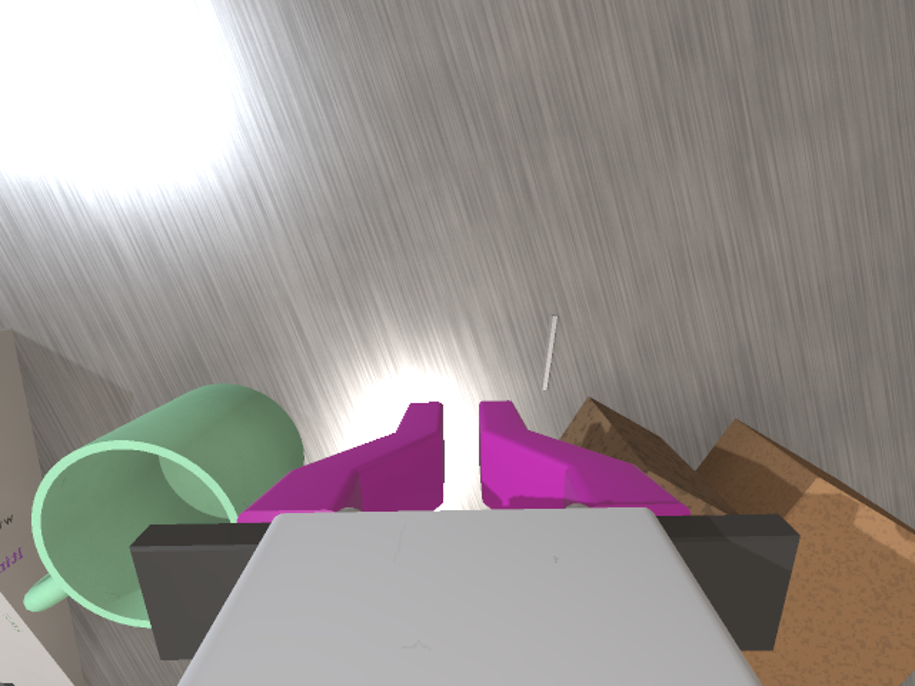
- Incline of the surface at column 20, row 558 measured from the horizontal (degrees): 90
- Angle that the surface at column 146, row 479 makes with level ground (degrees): 89
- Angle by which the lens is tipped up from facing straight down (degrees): 12
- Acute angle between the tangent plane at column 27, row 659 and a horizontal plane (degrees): 17
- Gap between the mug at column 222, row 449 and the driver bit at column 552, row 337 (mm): 115
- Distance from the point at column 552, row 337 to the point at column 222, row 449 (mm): 138
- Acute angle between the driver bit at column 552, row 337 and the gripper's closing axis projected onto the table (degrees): 83
